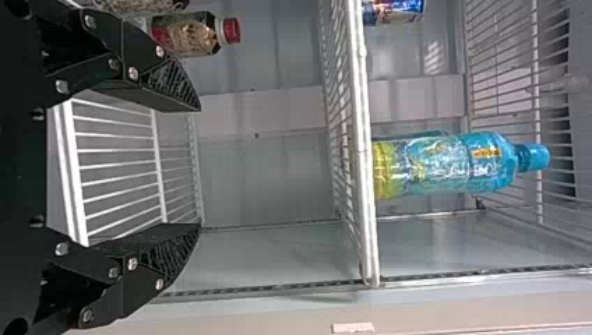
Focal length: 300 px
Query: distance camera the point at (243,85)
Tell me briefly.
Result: Somewhere near 629 millimetres.
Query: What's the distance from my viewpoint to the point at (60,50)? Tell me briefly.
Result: I'd say 106 millimetres.
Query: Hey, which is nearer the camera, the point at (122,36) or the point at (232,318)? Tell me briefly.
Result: The point at (122,36) is closest.
